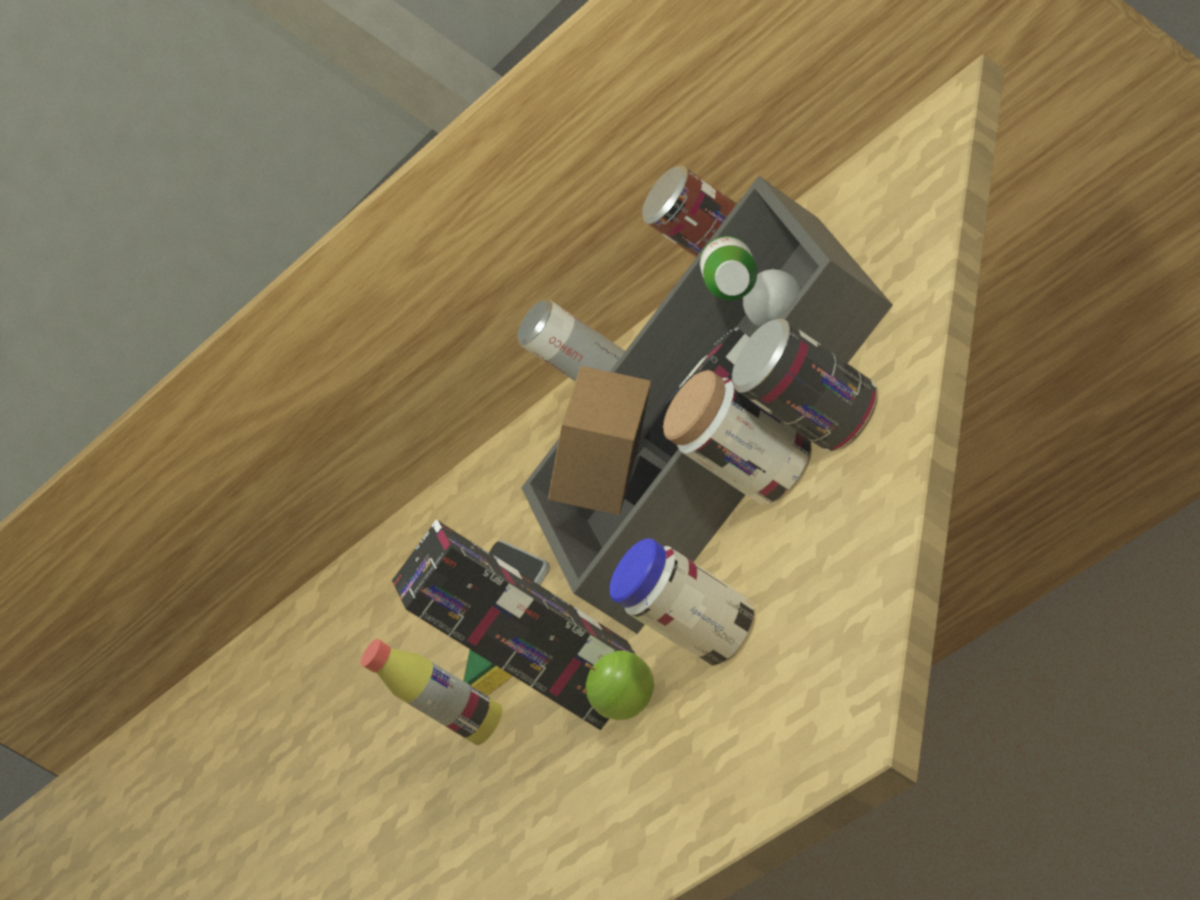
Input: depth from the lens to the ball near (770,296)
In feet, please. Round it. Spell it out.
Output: Eleven feet.
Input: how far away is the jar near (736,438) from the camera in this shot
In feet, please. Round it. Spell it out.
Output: Ten feet.
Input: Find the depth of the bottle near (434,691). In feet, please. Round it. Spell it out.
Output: Eleven feet.
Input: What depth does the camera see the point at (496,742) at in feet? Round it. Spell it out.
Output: Eleven feet.
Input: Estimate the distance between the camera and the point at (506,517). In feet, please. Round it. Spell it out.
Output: Twelve feet.
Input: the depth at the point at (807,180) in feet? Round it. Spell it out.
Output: Twelve feet.
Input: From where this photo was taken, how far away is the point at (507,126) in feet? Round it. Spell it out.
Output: Twelve feet.
